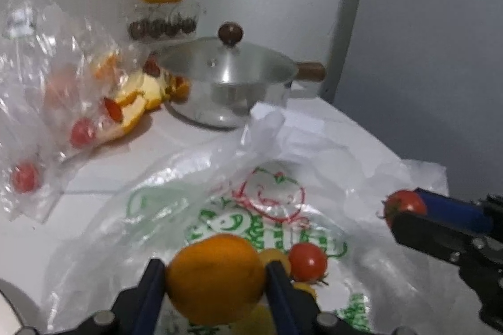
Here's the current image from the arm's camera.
- How wide should I open the fingers to get around the orange at (216, 276)?
A. 2.1 cm
B. 4.2 cm
C. 1.0 cm
D. 0.5 cm
- B.
- Please compute the straight-line distance between the orange at (216, 276) and the red tomato at (310, 262).
A. 37.0 cm
B. 17.5 cm
C. 78.0 cm
D. 8.3 cm
- D.
- I need to know which of the orange at (216, 276) and the red tomato at (310, 262) is farther from the camera.
A. the orange
B. the red tomato
- B.
